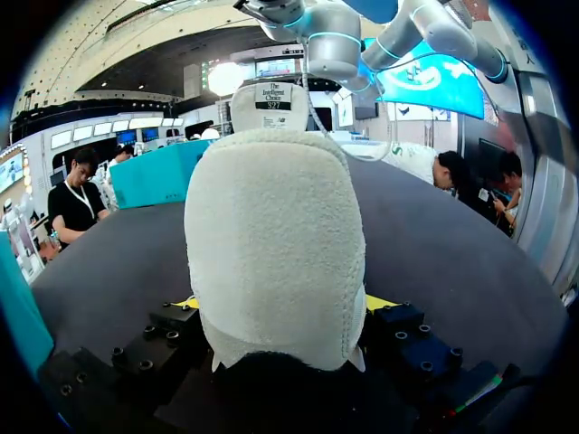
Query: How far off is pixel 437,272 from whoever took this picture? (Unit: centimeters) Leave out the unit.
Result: 14.8
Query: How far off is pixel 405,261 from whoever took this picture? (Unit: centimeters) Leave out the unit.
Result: 17.3
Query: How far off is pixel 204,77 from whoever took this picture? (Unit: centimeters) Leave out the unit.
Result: 474.6
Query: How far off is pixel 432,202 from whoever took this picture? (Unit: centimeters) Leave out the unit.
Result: 31.7
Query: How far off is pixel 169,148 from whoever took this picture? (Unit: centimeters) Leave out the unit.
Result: 34.6
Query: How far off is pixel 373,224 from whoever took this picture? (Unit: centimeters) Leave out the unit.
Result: 25.1
